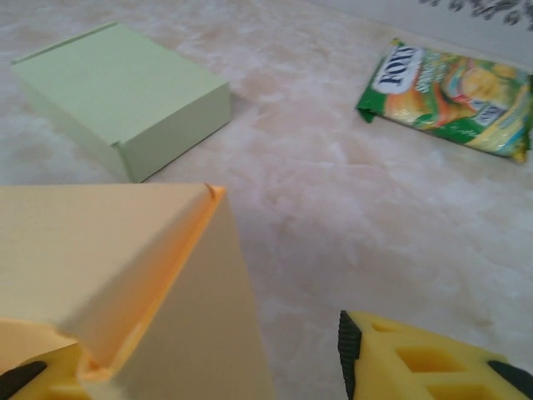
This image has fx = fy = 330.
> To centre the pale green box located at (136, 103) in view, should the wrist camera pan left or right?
Left
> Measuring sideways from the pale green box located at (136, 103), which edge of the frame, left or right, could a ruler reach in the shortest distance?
Left
